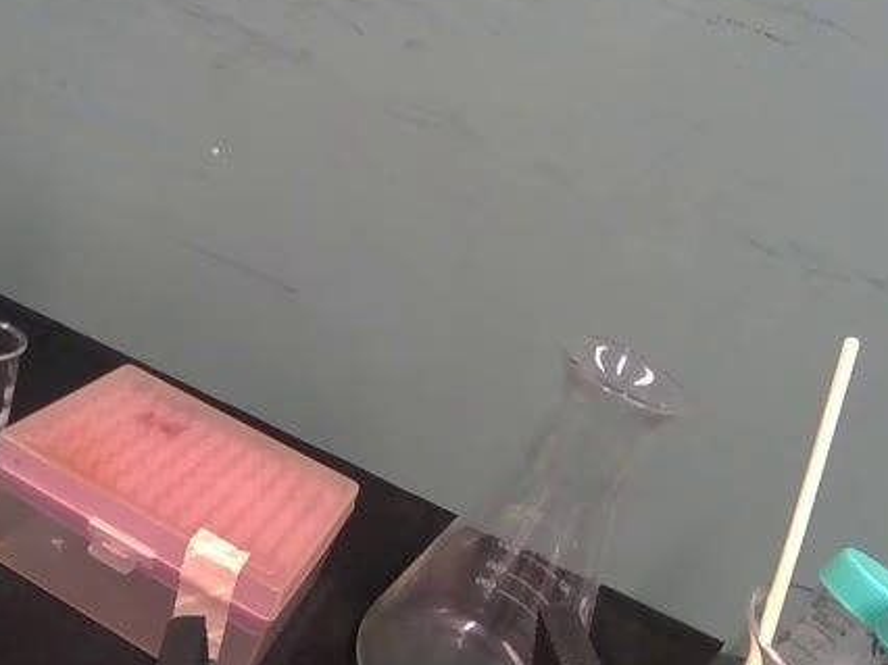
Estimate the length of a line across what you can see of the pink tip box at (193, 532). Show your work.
Real span ~ 11.7 cm
Edge pixels: (15, 424), (300, 597)
Span in pixels = sqrt((300 - 15)**2 + (597 - 424)**2) = 333 px
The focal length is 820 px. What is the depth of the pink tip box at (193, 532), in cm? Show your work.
Distance = focal length * real span / span in pixels = 820 * 11.7 / 333 = 28.8 cm
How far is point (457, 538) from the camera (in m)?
0.286
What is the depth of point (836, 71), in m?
0.532
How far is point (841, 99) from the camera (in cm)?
53.5
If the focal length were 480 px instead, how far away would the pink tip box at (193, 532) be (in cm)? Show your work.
Distance = focal length * real span / span in pixels = 480 * 11.7 / 333 = 16.9 cm
